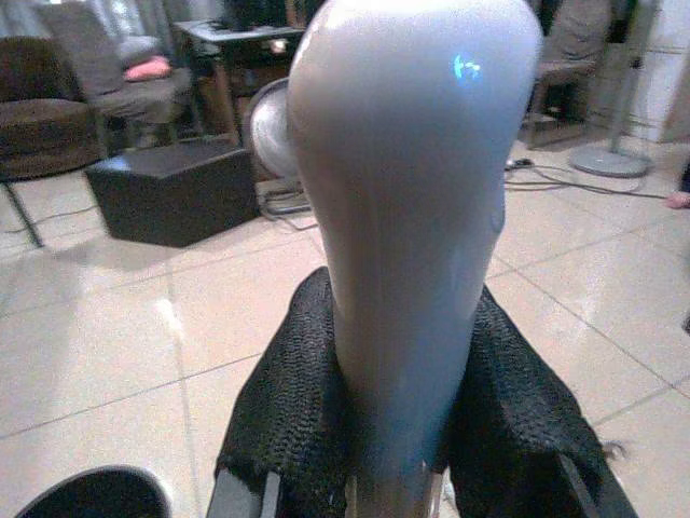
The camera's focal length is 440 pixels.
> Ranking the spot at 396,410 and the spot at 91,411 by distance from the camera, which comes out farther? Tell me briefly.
Looks like the spot at 91,411.
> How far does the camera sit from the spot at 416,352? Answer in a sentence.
It's 5.5cm away.
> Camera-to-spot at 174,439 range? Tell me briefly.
Roughly 93.4cm.
